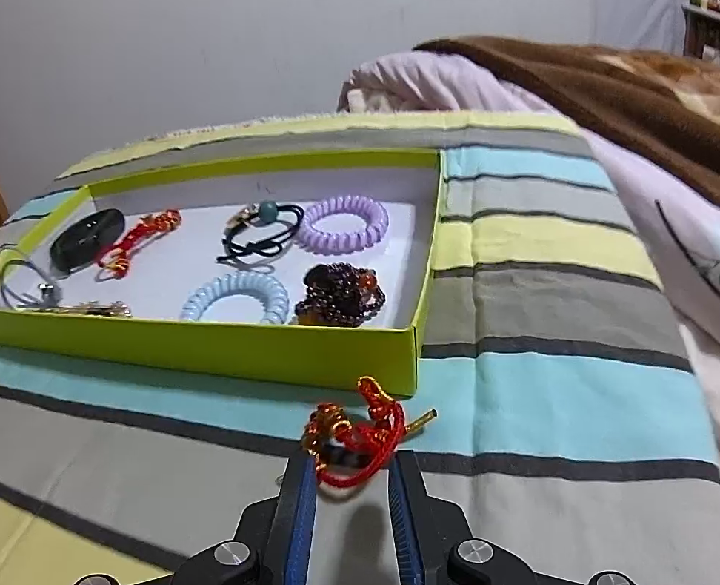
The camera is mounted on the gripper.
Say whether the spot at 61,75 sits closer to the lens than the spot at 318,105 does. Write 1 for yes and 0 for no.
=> 1
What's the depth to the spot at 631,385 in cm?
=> 15.2
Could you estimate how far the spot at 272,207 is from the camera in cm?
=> 27.0
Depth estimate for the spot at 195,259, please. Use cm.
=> 25.4
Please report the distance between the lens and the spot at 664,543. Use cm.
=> 10.4
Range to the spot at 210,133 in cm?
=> 45.5
